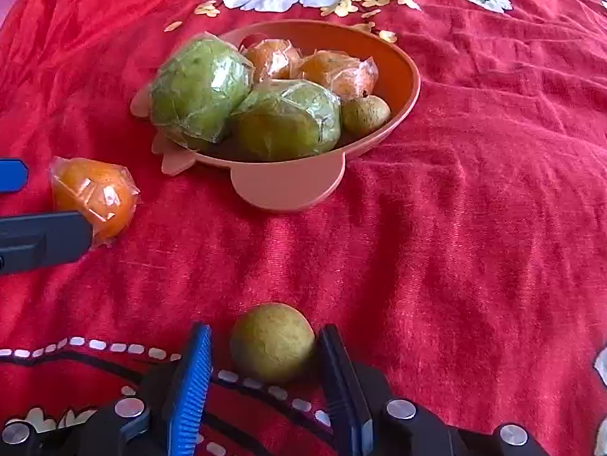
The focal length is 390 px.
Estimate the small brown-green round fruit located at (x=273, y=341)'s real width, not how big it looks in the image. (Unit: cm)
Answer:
2.5 centimeters
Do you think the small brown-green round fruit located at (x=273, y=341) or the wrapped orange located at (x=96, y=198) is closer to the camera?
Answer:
The small brown-green round fruit, by the look of it.
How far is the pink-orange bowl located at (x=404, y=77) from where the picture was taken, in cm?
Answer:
Around 17.6 centimeters.
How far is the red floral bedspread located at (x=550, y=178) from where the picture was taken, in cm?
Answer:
Approximately 12.9 centimeters.
